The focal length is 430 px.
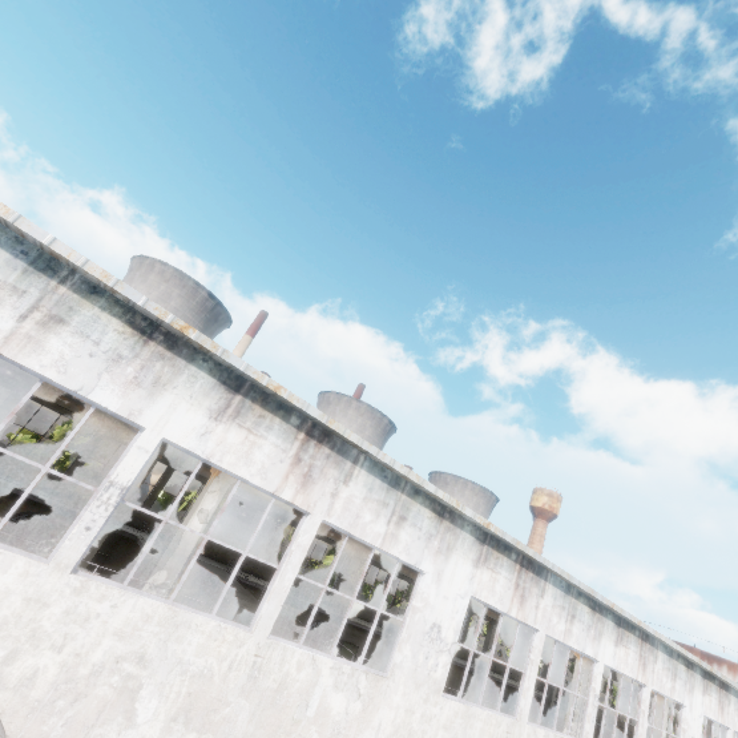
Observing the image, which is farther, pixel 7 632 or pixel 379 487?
pixel 379 487

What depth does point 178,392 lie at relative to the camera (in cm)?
894

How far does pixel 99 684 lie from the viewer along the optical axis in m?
7.70

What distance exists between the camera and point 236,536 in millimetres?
26847

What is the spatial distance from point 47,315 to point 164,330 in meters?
1.88

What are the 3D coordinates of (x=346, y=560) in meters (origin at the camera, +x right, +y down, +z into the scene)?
(-1.54, 13.75, 30.76)

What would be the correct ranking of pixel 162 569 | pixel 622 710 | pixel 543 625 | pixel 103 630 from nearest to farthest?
pixel 103 630, pixel 162 569, pixel 543 625, pixel 622 710

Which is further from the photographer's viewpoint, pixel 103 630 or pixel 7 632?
pixel 103 630

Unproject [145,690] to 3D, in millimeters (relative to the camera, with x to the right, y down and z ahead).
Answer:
(-4048, 5875, 8049)

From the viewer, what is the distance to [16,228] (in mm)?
7541

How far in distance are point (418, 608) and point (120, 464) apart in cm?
831

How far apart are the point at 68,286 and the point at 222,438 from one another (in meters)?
4.03

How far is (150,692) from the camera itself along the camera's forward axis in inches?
318

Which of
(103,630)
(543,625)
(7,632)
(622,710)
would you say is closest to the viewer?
(7,632)

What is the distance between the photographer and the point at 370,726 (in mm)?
10387

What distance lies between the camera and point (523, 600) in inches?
548

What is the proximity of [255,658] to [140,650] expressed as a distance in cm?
230

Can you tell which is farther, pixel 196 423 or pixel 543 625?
pixel 543 625

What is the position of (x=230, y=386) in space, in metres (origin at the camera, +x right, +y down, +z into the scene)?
(-3.02, 0.39, 9.53)

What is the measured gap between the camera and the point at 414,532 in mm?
11798

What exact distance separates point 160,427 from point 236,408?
152cm

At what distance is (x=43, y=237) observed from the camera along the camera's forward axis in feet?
25.1

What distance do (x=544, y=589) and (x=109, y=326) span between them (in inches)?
601
